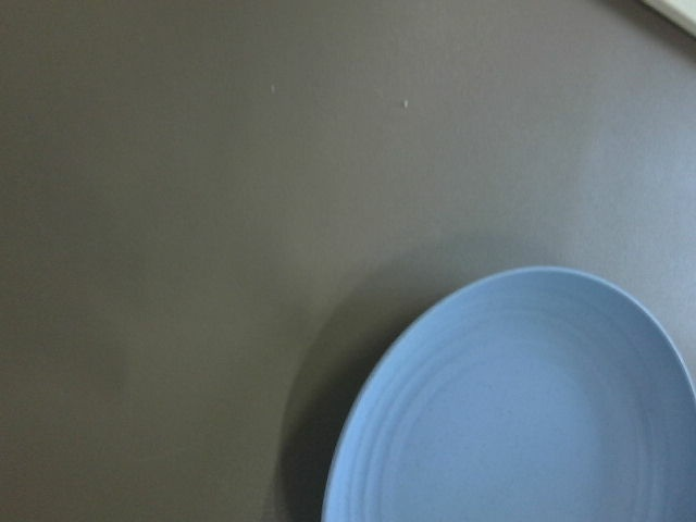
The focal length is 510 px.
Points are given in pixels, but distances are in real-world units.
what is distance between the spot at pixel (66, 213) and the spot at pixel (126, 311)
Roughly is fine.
Roughly 0.05 m.

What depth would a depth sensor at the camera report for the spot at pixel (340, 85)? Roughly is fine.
Roughly 0.24 m from the viewpoint.

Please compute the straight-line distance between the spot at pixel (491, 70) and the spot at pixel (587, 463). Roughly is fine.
Straight line: 0.23 m.

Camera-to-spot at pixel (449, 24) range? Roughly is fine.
About 0.26 m.

